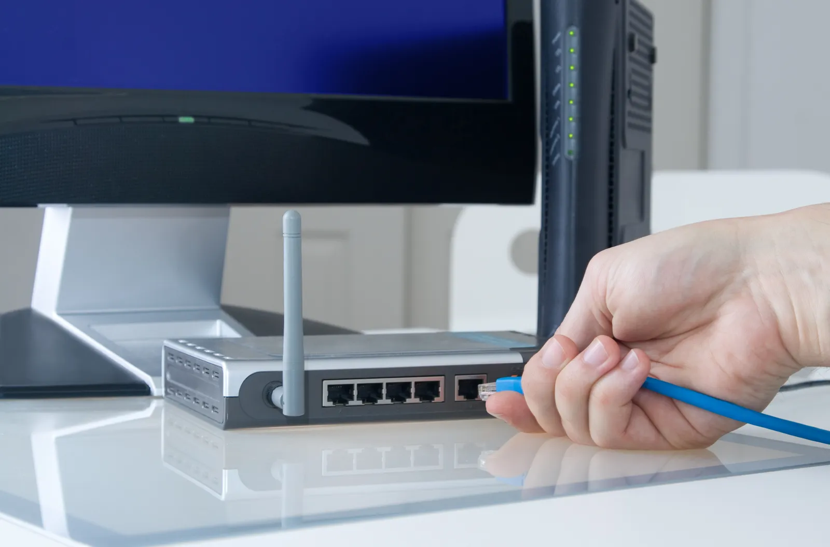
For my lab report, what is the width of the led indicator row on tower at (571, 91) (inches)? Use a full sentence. For the led indicator row on tower at (571, 91), the width is 0.3 in.
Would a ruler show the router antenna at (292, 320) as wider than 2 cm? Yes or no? no
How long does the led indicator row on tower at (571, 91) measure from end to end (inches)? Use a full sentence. Judging from the image, the led indicator row on tower at (571, 91) is about 3.1 in long.
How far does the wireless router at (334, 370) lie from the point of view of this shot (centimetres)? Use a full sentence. The range from the camera to the wireless router at (334, 370) is 63.5 cm.
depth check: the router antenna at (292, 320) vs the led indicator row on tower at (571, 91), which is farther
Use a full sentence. Out of the router antenna at (292, 320) and the led indicator row on tower at (571, 91), the one further from the camera is the led indicator row on tower.
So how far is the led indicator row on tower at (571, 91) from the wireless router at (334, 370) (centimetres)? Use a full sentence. From the led indicator row on tower at (571, 91) to the wireless router at (334, 370) it is 26.8 cm.
